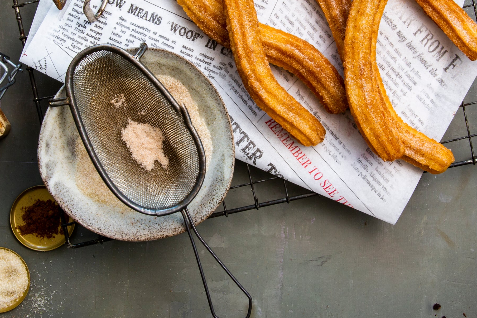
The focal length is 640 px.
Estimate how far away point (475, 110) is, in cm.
60.5
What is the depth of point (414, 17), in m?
0.575
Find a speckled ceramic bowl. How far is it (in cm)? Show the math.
Pixel: (95, 193)
Endpoints: (55, 197), (229, 124)
Size in the image = sqrt((229 - 55)**2 + (197 - 124)**2) = 189 px
Real size ~ 15.0 cm
Depth = focal length * real size / size in the image = 640 * 15.0 / 189 = 50.8 cm
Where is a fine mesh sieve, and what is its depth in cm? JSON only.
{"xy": [139, 131], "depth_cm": 52.7}
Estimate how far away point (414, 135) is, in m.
0.552
